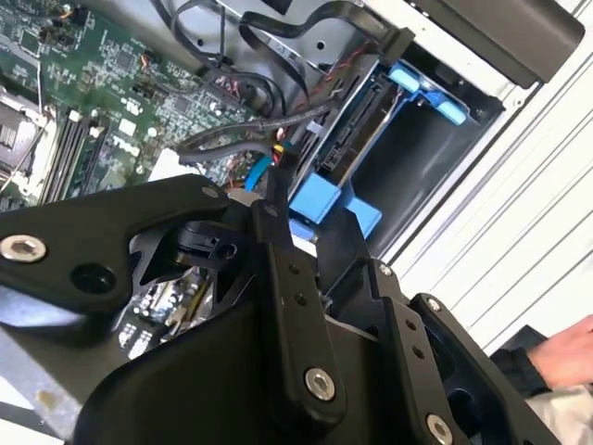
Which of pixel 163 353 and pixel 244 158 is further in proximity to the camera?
pixel 244 158

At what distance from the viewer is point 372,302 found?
10.6 cm

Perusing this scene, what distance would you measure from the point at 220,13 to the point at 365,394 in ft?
1.07

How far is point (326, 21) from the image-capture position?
9.11 inches

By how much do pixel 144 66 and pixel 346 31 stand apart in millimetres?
188

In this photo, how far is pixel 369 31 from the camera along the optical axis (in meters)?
0.15

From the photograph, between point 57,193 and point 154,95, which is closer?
point 154,95

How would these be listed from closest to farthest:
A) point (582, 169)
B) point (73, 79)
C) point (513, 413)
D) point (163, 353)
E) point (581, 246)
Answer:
point (163, 353)
point (513, 413)
point (73, 79)
point (582, 169)
point (581, 246)

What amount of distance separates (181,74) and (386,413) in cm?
32.2

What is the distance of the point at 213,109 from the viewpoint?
33.2cm

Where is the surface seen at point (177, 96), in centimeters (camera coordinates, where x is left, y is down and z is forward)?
(10.6, -11.2, 33.0)

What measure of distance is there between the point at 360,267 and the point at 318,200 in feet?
0.33

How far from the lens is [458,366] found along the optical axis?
0.10 m

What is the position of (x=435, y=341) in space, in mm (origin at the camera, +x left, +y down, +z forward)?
(-41, 36, 108)

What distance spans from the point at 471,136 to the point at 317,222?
10.0cm

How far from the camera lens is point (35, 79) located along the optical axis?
12.91 inches

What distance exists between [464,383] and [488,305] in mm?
389

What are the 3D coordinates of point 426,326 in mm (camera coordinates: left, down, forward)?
(-40, 32, 111)

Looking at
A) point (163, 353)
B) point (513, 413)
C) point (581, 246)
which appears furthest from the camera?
point (581, 246)

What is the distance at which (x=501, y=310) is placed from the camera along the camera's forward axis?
437 mm

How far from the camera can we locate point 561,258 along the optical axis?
403mm

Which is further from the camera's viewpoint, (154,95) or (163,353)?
(154,95)

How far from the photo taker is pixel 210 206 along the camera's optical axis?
103 millimetres
